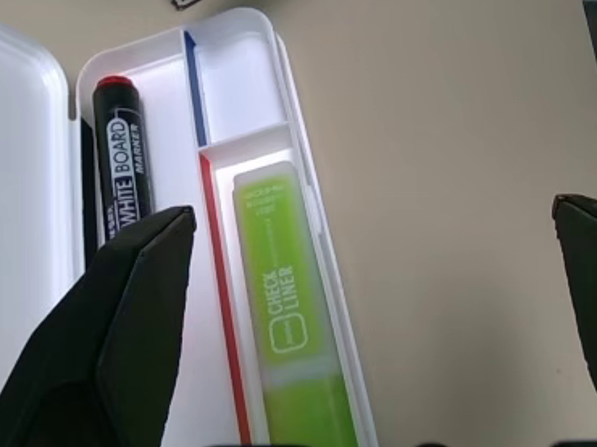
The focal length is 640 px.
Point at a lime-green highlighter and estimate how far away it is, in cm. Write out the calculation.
Position in the image: (300, 371)
Edge pixels: (253, 329), (327, 314)
Span in pixels = √((327 - 253)² + (329 - 314)²) = 76 px
Physical span ≈ 2.5 cm
Depth = focal length × physical span / span in pixels = 640 × 2.5 / 76 = 21.1 cm
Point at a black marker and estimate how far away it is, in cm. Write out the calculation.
Position in the image: (118, 102)
Edge pixels: (99, 158), (145, 155)
Span in pixels = √((145 - 99)² + (158 - 155)²) = 46 px
Physical span ≈ 1.7 cm
Depth = focal length × physical span / span in pixels = 640 × 1.7 / 46 = 23.7 cm
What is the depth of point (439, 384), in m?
0.200
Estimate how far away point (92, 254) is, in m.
0.232
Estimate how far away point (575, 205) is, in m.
0.112
